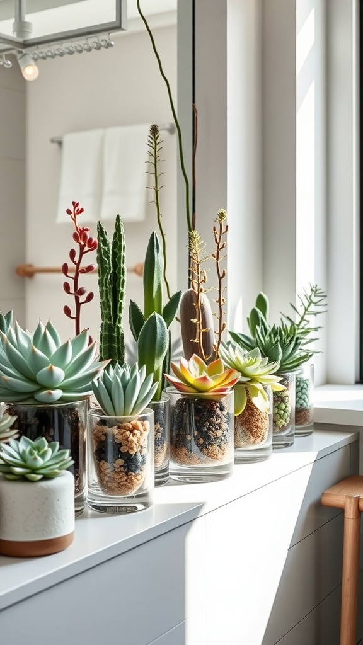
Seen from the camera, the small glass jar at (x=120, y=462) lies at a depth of 123.5 centimeters.
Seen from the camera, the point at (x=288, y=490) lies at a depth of 141.4 centimeters.
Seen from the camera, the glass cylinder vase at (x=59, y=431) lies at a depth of 122.3 centimeters.
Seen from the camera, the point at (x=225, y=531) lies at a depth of 131.6 centimeters.
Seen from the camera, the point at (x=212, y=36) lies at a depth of 155.5 centimeters.
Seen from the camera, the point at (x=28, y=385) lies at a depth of 122.0 centimeters.
